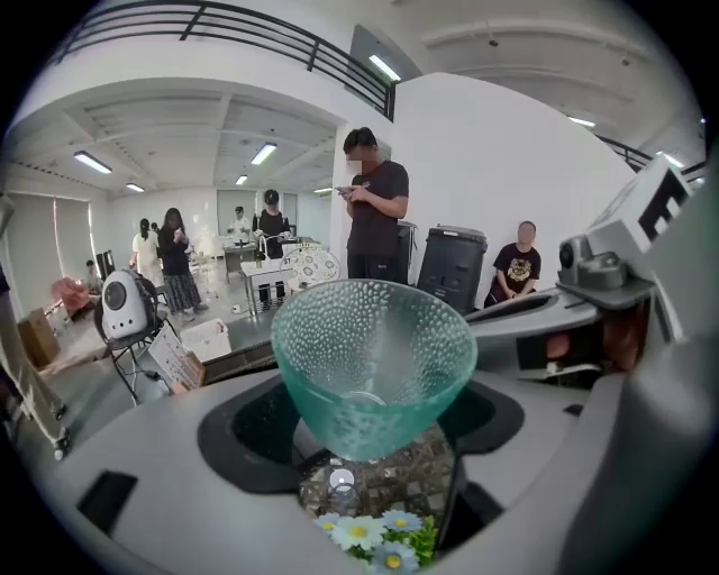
Q1. What's the distance from my viewpoint to the spot at 345,182 in m? Reply in plain English.
A1. It's about 1.83 metres away.

Q2. please estimate depth for the spot at 479,231
Give it in m. Reply in plain English.
A2. Looks like 1.40 metres.

Q3. Is the spot at 333,229 or the spot at 249,167 the nearer one? Reply in plain English.
A3. The spot at 333,229 is the nearer one.

Q4. Who is nearer to the camera, the spot at 408,208 or the spot at 275,185? Reply in plain English.
A4. The spot at 408,208.

Q5. So how far away from us is the spot at 456,303 in this picture in m? Reply in plain English.
A5. 1.45 metres, roughly.

